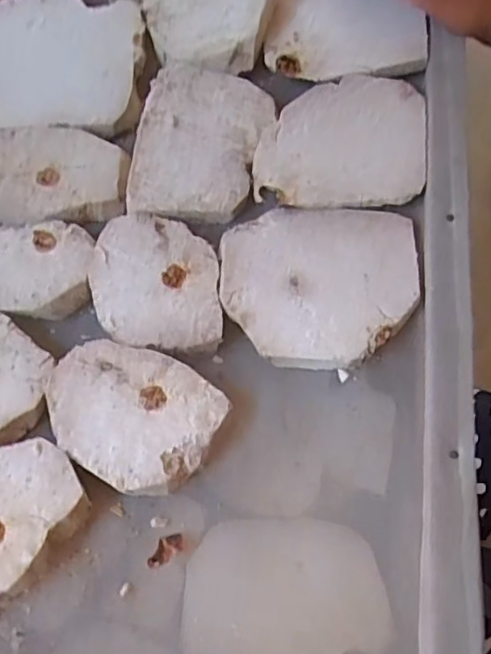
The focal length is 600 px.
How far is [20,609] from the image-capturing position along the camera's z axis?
243 millimetres

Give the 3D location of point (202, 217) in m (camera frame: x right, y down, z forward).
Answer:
(-0.021, -0.054, 0.327)

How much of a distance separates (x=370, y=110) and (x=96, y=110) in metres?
0.148

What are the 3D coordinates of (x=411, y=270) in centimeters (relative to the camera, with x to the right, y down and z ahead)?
(8.1, -2.6, 29.3)

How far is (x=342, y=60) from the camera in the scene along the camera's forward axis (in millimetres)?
345

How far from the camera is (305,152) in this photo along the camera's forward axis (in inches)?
12.68

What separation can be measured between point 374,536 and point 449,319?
0.113 metres

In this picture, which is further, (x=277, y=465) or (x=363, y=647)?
(x=277, y=465)

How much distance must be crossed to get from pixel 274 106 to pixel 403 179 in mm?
84

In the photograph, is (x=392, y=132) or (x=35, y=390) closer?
(x=35, y=390)

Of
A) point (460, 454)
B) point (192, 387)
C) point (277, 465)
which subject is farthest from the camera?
point (277, 465)

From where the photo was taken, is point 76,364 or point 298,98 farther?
point 298,98

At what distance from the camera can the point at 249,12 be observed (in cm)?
35.2

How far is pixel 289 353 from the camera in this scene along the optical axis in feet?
0.913

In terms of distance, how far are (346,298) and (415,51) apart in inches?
5.94

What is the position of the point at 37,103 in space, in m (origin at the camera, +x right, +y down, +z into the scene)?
(-0.112, -0.118, 0.360)

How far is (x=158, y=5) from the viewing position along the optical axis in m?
0.373

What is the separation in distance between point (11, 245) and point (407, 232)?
201 millimetres

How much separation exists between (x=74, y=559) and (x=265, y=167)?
0.210 metres

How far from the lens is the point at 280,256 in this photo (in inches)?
12.01

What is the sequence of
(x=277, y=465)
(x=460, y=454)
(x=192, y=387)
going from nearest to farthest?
1. (x=460, y=454)
2. (x=192, y=387)
3. (x=277, y=465)

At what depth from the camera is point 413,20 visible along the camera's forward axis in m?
0.342

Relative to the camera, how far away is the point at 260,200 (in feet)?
1.039
